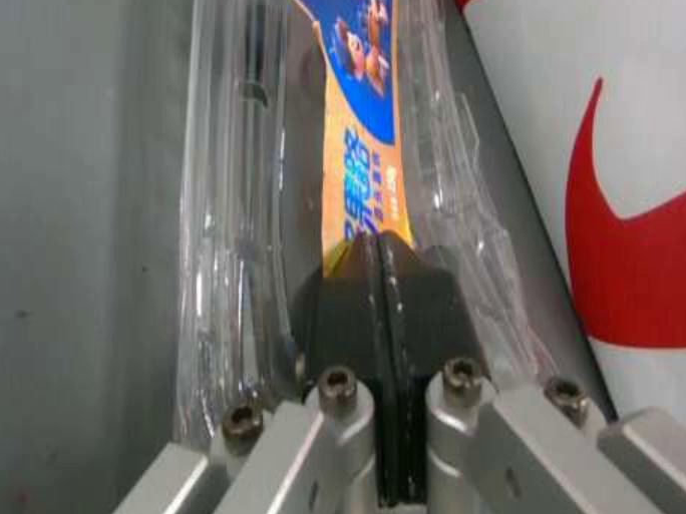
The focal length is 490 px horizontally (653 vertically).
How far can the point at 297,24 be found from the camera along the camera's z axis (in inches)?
6.20

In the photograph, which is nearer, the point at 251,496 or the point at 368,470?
the point at 251,496

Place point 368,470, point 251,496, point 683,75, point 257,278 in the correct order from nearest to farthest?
point 251,496
point 368,470
point 257,278
point 683,75

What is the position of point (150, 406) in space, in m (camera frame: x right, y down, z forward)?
(-0.045, 0.026, 0.115)

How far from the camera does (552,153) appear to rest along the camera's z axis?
0.879ft

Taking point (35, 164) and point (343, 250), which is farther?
point (343, 250)

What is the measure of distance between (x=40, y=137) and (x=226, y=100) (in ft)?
0.18

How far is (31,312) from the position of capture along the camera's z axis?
9.8cm

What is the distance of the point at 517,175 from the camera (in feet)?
0.94

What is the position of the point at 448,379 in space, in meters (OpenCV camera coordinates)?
(0.020, 0.018, 0.096)

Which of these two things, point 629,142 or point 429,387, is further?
point 629,142

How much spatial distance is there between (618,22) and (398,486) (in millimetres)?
220

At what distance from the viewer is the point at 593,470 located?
0.07 meters

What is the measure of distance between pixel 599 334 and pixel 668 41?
0.357 feet

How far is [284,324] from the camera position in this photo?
13.2cm

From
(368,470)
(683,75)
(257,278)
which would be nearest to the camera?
(368,470)

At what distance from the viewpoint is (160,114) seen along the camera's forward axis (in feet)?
0.45

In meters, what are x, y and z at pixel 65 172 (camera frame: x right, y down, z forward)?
(-0.063, -0.014, 0.109)

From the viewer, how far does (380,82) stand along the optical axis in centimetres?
17.2

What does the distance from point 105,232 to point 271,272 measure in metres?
0.04

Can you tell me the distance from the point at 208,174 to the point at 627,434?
0.366ft

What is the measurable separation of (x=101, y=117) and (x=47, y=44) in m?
0.02

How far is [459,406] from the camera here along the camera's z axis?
3.73 inches
